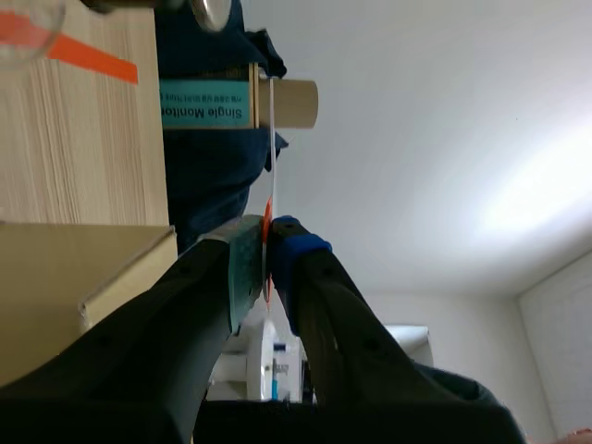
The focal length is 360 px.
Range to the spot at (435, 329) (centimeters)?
about 257.6cm
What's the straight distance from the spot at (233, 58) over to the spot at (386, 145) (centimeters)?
about 88.1cm
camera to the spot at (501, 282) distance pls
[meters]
about 2.365m
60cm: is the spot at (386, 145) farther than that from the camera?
yes
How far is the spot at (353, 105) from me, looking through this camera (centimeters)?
about 116.2cm
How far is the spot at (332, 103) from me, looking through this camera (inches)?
about 45.4in
